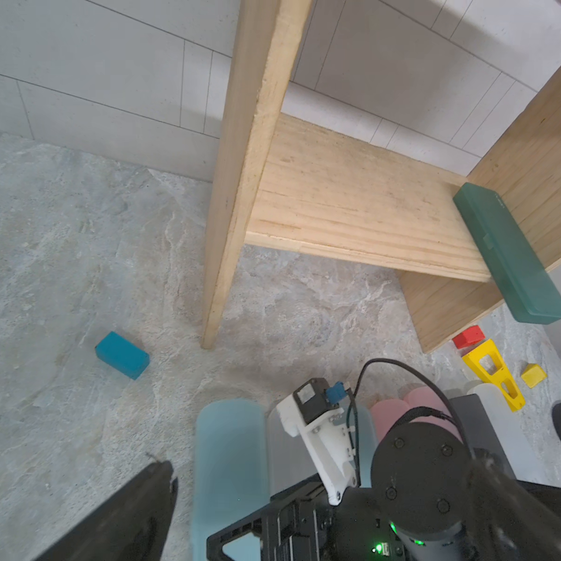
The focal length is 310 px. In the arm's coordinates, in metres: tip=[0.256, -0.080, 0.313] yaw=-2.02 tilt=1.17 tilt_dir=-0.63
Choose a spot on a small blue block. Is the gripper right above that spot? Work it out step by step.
Small blue block: at (114, 349)
Where the gripper would land: (200, 533)
Gap right in the image ≈ -0.130 m
Gap up in the image ≈ 0.153 m
Image right, in the arm's axes = (cos(yaw), sin(yaw)) = (cos(-2.02), sin(-2.02)) = (-0.434, -0.901)
Image up, in the arm's axes = (-sin(yaw), cos(yaw)) = (0.901, -0.434)
Move = gap right · image right + gap up · image up = -0.130 · (-0.434, -0.901) + 0.153 · (0.901, -0.434) = (0.194, 0.051) m
New position = tip + move = (0.256, -0.080) + (0.194, 0.051) = (0.450, -0.029) m
Distance to move = √(0.194² + 0.051²) = 0.201 m
Lined up (within 0.02 m)? 0.201 ≥ 0.02, so no
